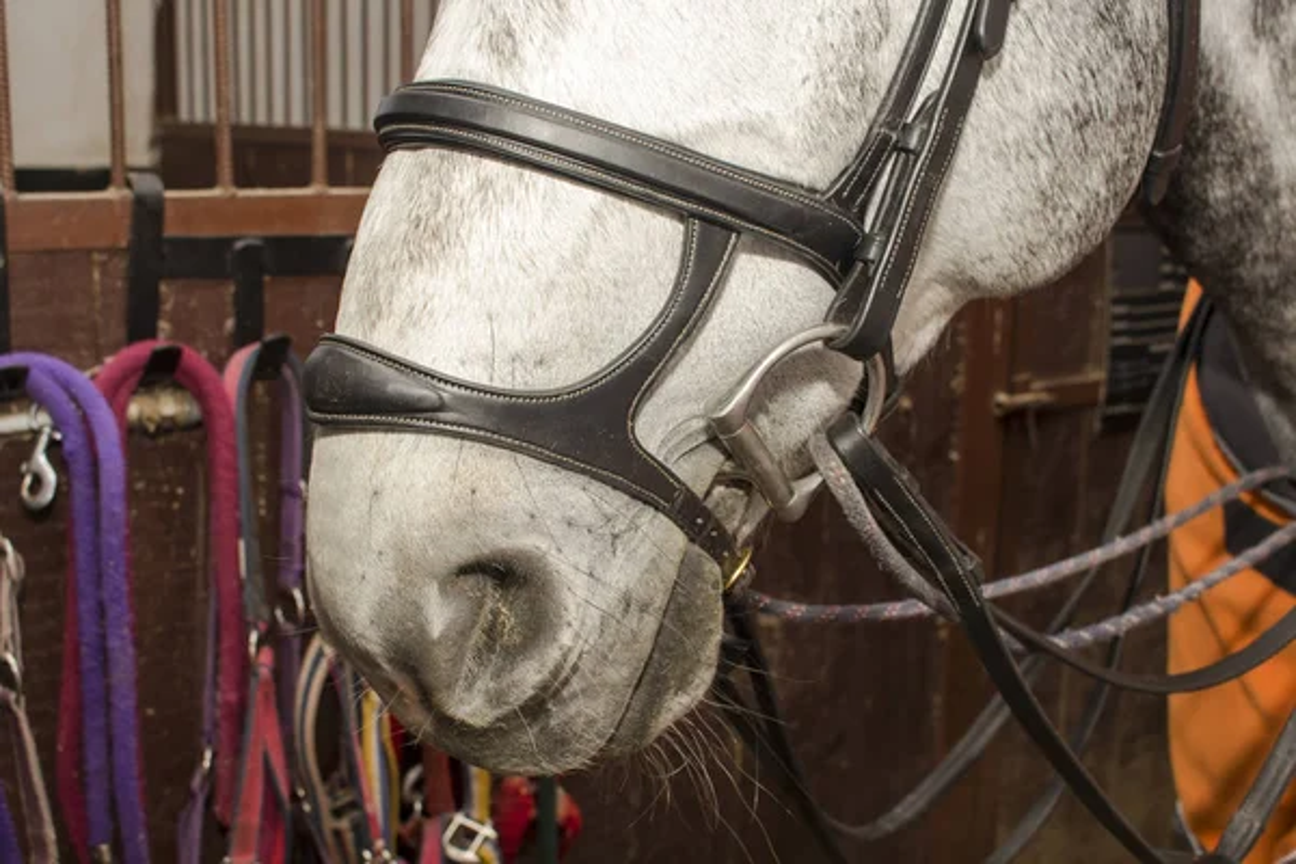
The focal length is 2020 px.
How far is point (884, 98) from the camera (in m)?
0.93
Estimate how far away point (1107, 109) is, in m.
0.99
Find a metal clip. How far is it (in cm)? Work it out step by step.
Pixel: (39, 474)
Edges: (35, 510), (46, 426)
Size in pixels = sqrt((46 - 35)**2 + (510 - 426)**2) = 85 px
Actual size ~ 5.5 cm
Depth = focal length * actual size / size in pixels = 2020 * 5.5 / 85 = 130.7 cm
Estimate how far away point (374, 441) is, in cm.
88.2
